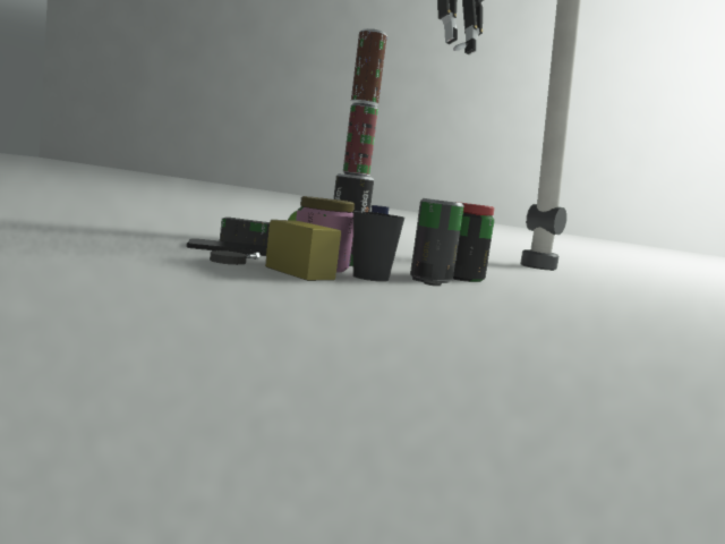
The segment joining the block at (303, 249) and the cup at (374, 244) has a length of 106 mm.
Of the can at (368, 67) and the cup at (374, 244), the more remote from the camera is the can.
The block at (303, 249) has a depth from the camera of 803 mm.
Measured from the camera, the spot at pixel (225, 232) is 1094 mm away.
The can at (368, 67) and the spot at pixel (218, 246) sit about 451 mm from each other.
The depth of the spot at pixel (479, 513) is 266 mm.
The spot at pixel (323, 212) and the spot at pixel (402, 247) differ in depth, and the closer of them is the spot at pixel (323, 212).
